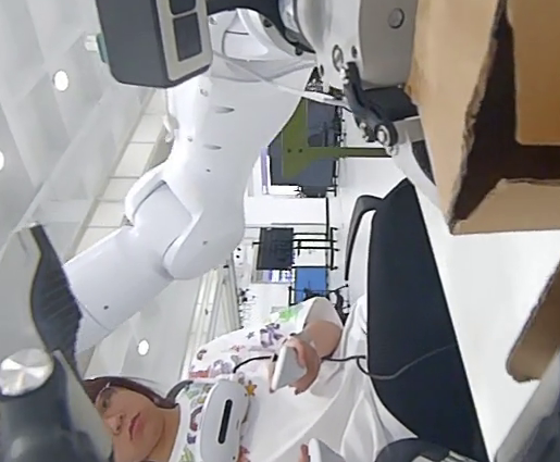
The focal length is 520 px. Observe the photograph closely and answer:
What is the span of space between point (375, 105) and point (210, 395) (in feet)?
2.73

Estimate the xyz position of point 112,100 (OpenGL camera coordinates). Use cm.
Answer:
(-193.6, 155.4, -613.8)

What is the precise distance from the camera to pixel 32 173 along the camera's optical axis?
521.7 centimetres

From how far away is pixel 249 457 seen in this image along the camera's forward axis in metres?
0.91

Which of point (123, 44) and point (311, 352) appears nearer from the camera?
point (123, 44)

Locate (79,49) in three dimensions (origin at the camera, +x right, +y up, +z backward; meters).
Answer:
(-2.161, 1.994, -5.673)

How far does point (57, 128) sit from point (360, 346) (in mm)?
5410

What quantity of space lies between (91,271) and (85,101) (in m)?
5.86

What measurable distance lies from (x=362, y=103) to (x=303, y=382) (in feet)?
2.50

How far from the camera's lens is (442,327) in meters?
0.67

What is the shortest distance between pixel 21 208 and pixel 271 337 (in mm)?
4912

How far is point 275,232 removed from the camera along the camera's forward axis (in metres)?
5.32

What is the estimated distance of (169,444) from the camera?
38.69 inches

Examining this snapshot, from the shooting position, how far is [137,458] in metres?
0.96

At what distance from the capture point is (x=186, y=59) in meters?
0.21

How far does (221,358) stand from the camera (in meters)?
1.04

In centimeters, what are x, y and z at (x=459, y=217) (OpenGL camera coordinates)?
(5.4, 0.5, -15.1)

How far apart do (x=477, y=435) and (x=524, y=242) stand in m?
0.53

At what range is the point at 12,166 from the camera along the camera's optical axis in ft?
16.92
